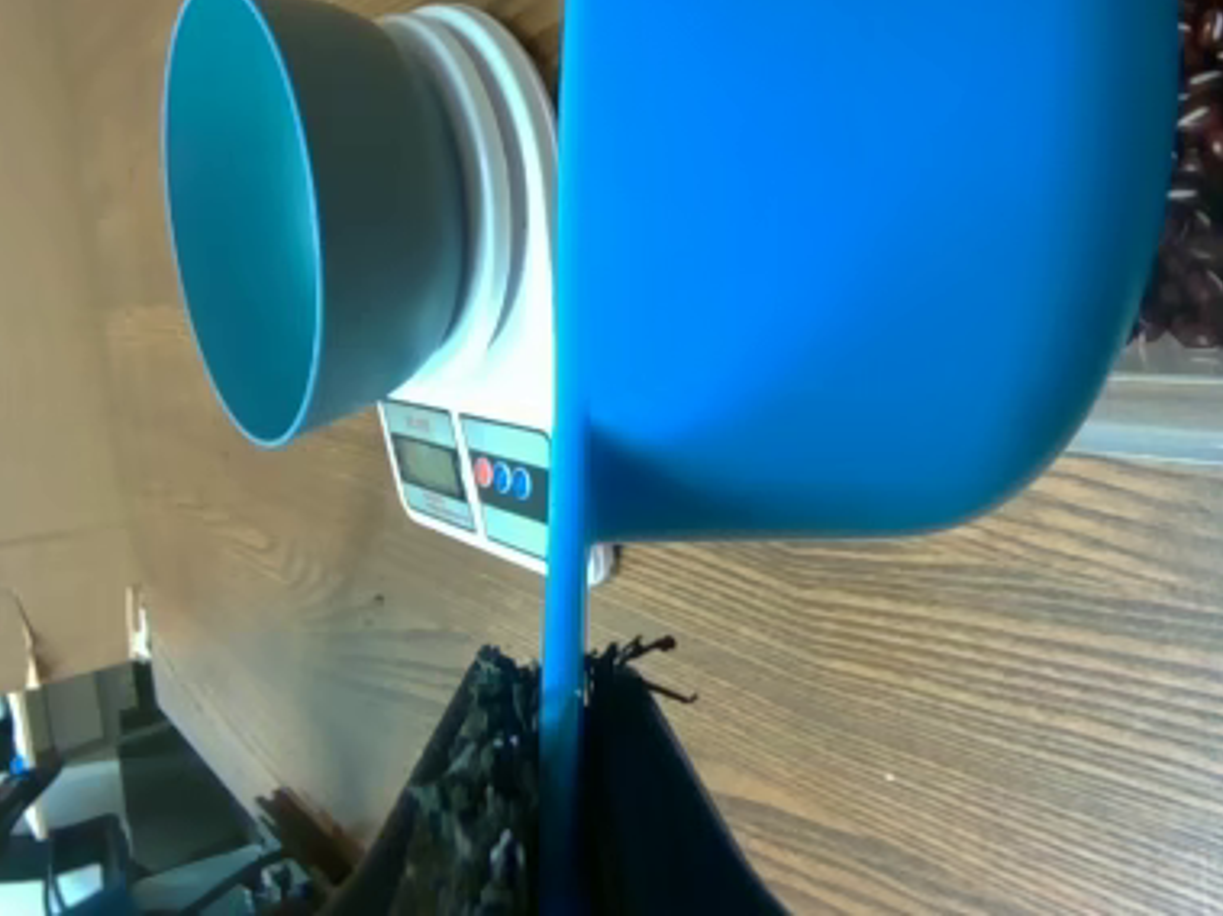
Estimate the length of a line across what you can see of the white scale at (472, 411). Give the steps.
Real span ~ 21.7 cm
Opposite edges: (465, 539), (470, 7)
Span in pixels = sqrt((470 - 465)**2 + (539 - 7)**2) = 532 px
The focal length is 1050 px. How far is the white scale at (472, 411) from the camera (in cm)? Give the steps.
Depth = focal length * real span / span in pixels = 1050 * 21.7 / 532 = 42.8 cm
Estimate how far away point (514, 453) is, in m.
0.397
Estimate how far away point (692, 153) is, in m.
0.084
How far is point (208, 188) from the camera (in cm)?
44.3
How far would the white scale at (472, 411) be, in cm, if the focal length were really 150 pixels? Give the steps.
Depth = focal length * real span / span in pixels = 150 * 21.7 / 532 = 6.1 cm
